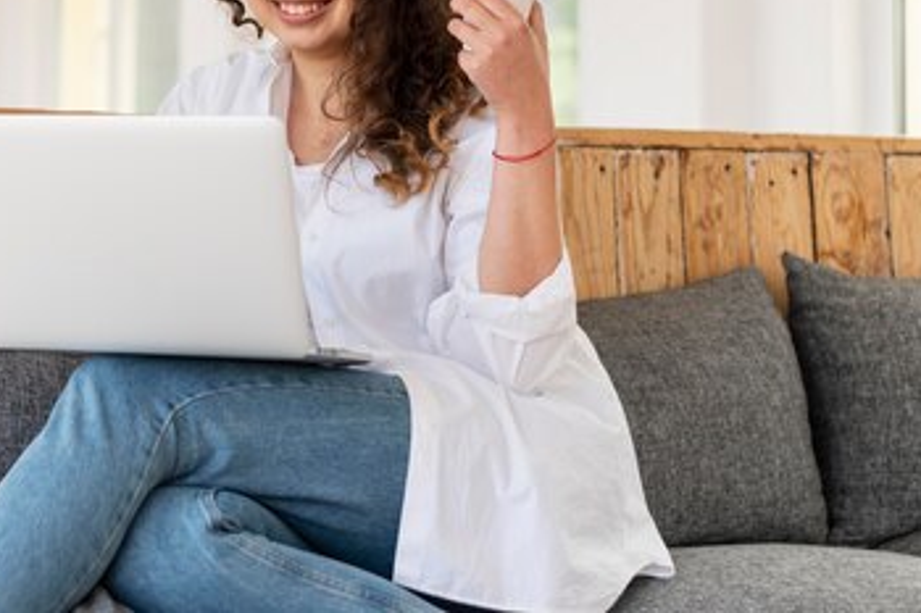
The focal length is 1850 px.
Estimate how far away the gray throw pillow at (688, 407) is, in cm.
223.6
